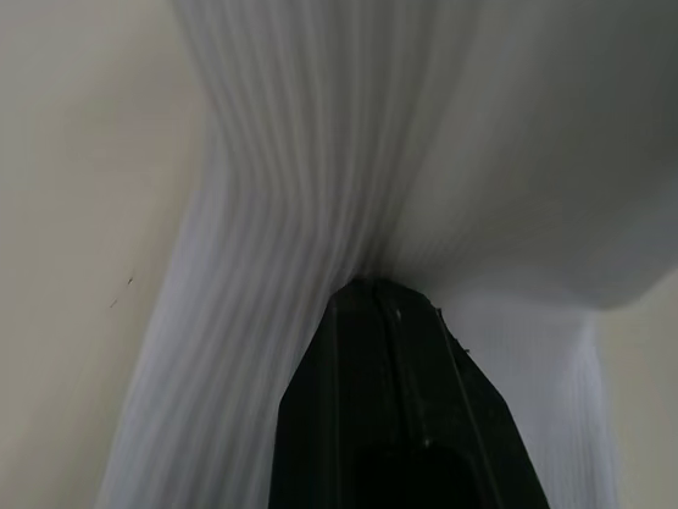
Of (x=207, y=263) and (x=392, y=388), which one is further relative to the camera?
(x=207, y=263)

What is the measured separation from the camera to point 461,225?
0.08m

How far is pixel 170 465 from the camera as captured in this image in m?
0.08

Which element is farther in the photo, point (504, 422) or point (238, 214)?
point (238, 214)

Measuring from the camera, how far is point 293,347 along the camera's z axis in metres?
0.08

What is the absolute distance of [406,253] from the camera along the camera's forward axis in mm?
84

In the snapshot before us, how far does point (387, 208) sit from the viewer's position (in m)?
0.08

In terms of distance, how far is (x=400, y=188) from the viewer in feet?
0.26

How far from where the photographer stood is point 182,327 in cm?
8.5

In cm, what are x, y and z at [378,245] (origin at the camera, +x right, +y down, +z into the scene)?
(0.7, -0.1, 8.2)

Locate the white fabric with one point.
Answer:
[426, 116]

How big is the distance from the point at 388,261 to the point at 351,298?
14 mm

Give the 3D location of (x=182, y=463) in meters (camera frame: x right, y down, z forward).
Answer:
(-0.025, 0.033, 0.076)

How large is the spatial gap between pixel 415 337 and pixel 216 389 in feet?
0.12

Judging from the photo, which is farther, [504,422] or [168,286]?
[168,286]

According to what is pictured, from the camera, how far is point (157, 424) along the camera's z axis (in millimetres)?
79

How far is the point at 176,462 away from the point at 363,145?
2.28 inches

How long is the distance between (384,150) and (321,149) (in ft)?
0.03
